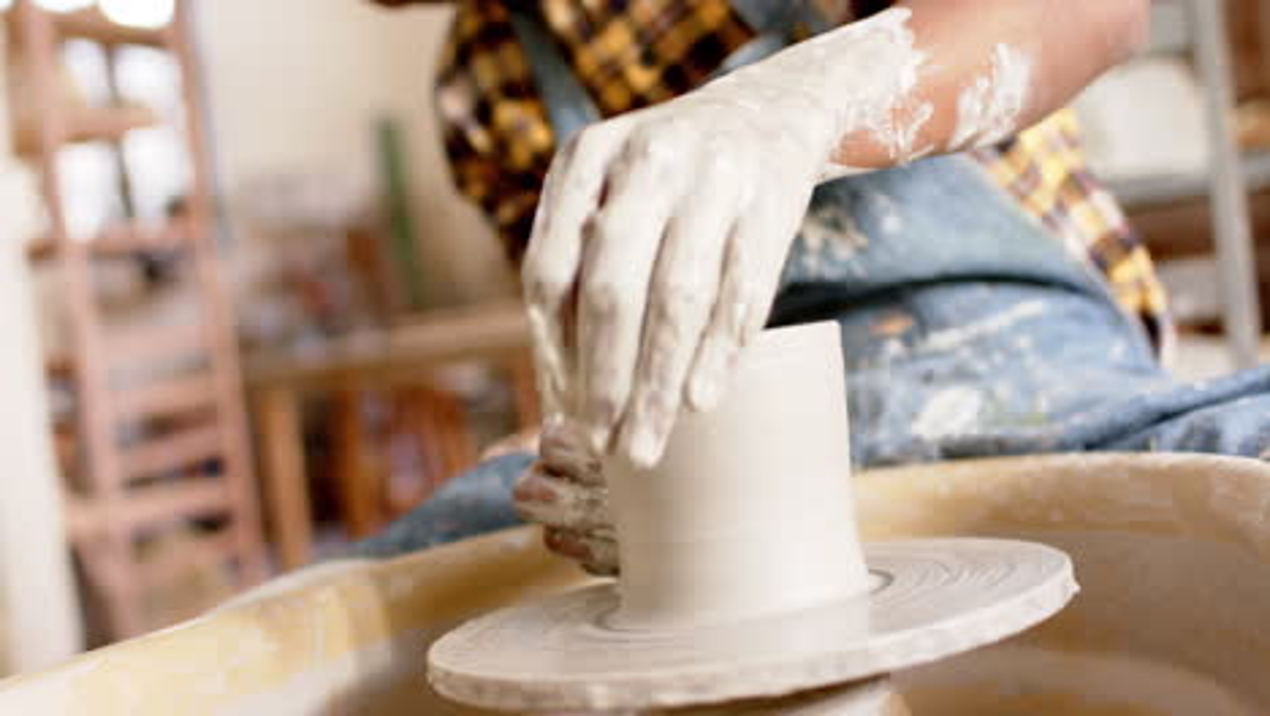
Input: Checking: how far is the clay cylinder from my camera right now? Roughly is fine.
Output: ~0.94 metres
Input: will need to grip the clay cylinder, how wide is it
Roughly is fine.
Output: ~0.11 metres
